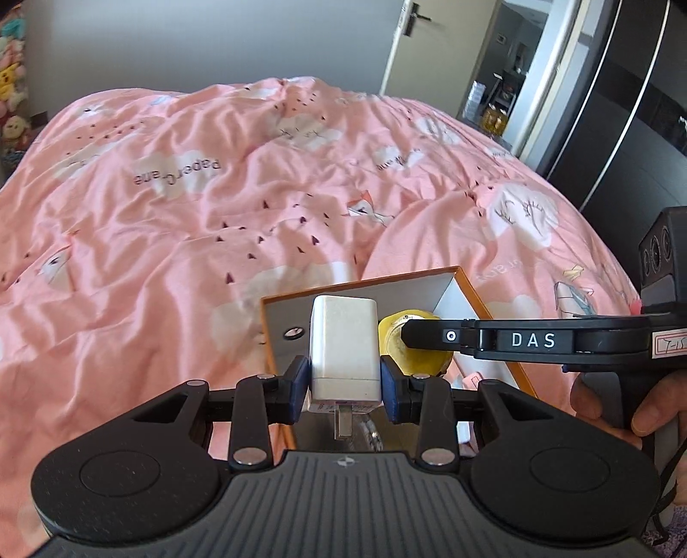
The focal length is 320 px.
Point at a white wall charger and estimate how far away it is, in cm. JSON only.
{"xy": [344, 343], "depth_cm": 14.1}
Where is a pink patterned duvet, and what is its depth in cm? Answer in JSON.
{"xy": [171, 214], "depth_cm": 45.4}
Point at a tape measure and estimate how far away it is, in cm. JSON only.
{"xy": [393, 338], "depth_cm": 20.4}
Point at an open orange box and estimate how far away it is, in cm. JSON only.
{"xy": [365, 286], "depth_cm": 30.8}
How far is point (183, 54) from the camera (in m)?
1.31
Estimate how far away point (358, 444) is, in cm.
25.3
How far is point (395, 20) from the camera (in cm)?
153.5
